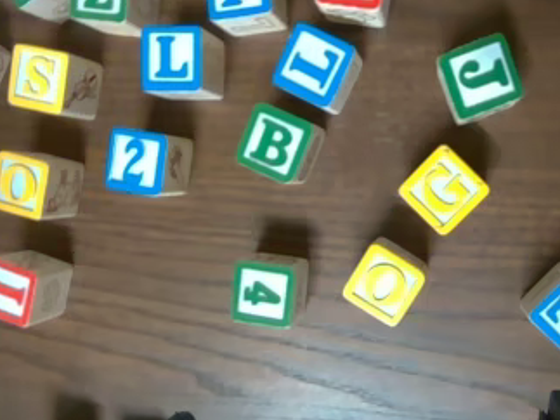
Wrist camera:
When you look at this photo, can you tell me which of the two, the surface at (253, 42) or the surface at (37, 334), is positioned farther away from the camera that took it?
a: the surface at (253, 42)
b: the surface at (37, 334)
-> b
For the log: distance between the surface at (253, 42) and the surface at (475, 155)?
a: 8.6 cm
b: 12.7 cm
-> b
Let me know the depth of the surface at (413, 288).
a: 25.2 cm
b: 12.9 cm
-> a
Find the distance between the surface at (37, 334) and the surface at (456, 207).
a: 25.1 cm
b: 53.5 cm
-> a
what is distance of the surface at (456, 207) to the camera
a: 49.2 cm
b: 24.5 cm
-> b
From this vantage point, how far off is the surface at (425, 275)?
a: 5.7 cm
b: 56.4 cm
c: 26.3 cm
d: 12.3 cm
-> c
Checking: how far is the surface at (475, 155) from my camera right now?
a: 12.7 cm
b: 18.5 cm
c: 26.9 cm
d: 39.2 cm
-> c
